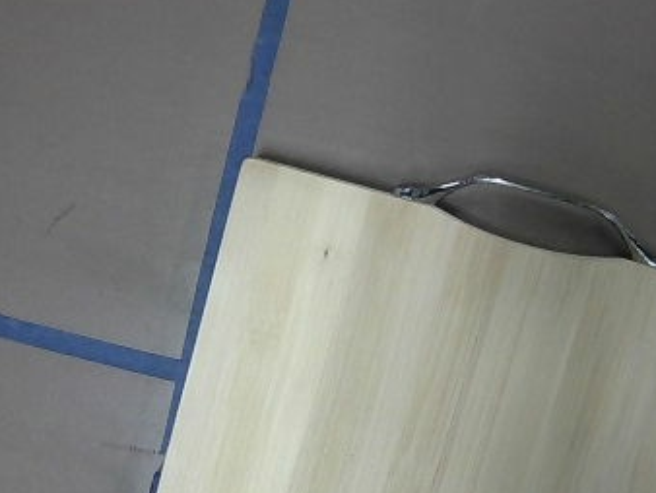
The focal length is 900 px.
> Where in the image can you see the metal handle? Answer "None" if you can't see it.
x=544, y=193
